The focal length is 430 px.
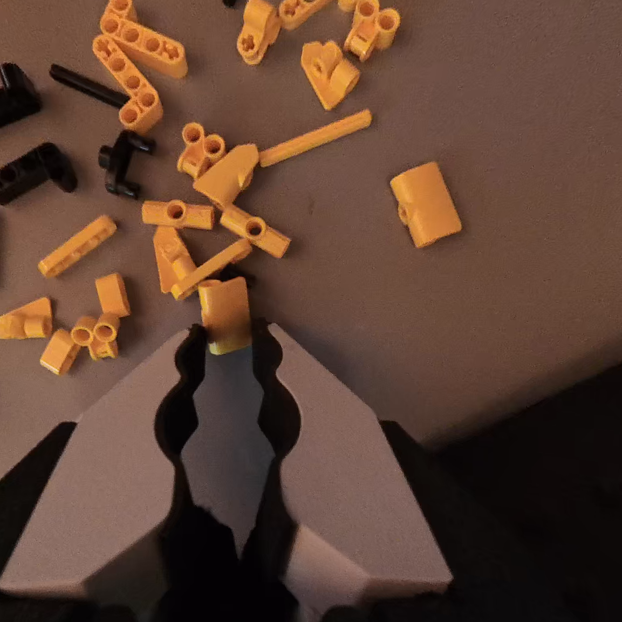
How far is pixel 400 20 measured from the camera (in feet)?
0.537

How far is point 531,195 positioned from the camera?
168 millimetres

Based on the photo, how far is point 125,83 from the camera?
0.154 metres

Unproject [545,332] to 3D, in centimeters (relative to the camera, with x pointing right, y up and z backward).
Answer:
(7.5, -1.0, -16.2)

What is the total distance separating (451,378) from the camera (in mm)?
157

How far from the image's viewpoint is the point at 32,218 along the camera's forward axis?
152 millimetres

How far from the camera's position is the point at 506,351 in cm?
16.0

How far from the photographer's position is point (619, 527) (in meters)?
0.133

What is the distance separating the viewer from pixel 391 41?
0.562ft

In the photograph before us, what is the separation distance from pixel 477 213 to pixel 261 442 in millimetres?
106

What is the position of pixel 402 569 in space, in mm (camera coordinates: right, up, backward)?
(14, -40, -64)

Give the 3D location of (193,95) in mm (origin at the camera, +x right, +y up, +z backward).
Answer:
(-43, 73, -163)

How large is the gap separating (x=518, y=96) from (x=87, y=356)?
17.1cm

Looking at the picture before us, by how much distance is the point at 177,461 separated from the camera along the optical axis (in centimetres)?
8.0
